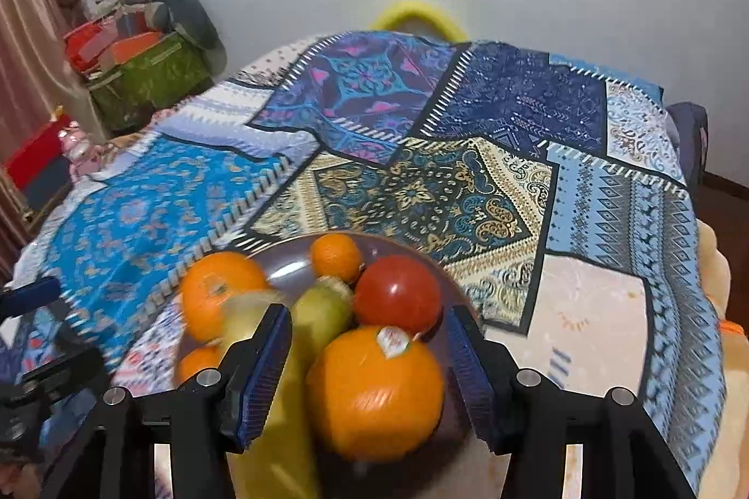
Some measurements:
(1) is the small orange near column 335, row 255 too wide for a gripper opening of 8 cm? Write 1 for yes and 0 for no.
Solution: 0
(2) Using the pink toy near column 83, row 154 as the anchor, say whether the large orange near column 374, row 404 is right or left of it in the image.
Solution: right
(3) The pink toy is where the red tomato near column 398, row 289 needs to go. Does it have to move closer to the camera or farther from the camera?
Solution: farther
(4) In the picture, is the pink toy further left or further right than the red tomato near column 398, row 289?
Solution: left
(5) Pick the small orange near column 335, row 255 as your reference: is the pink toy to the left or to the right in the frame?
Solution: left
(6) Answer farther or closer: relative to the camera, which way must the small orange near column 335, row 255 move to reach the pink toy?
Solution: farther
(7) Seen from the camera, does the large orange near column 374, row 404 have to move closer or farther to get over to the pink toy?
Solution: farther
